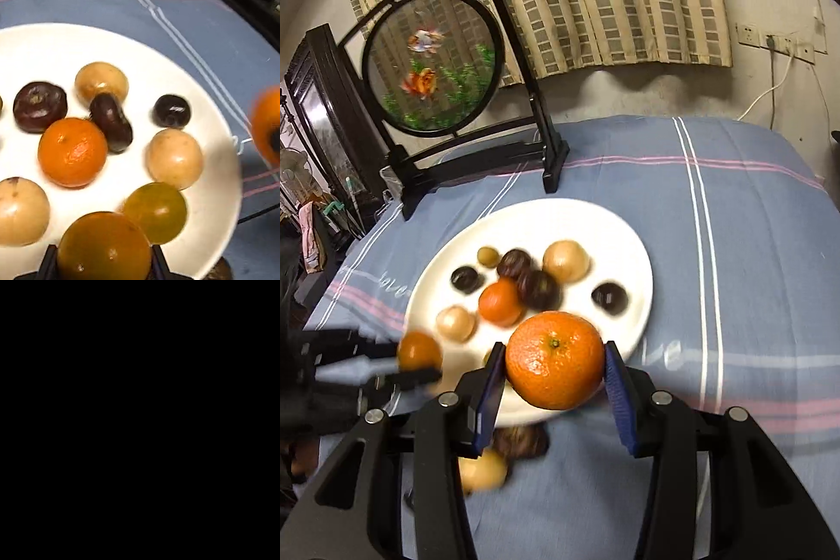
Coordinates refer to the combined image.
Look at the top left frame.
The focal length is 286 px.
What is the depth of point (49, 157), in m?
0.173
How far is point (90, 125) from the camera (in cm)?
17.9
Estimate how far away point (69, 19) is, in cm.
30.2
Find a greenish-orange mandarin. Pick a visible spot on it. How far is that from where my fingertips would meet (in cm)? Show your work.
Where the fingertips would meet: pixel (101, 253), depth ≈ 13.1 cm
Greenish-orange mandarin: pixel (103, 261), depth ≈ 9.9 cm
Forward = object depth - fingertip depth = 9.9 - 13.1 = -3.2 cm
Right of the fingertips ≈ 0.1 cm
Down from the fingertips ≈ -0.5 cm
Straight-line distance = sqrt(forward^2 + right^2 + down^2) = sqrt((-3.2)^2 + 0.1^2 + (-0.5)^2) = 3.2 cm
